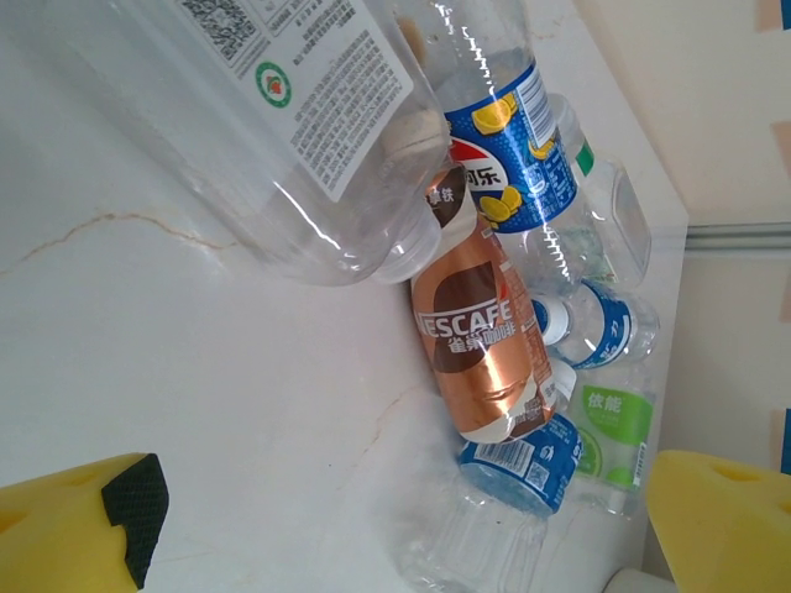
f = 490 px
If you packed items into a bag while scanning the picture left to right, would the white label at [314, 62] go in after the blue-capped bottle at [476, 56]? no
A laser rangefinder at the camera fires one pulse that strikes both the white label at [314, 62] and the blue-capped bottle at [476, 56]. Does the reflection off the white label at [314, 62] come back earlier? yes
After releasing the white label at [314, 62], which way in the camera image should the wrist move to get to the blue-capped bottle at [476, 56], right or left? right
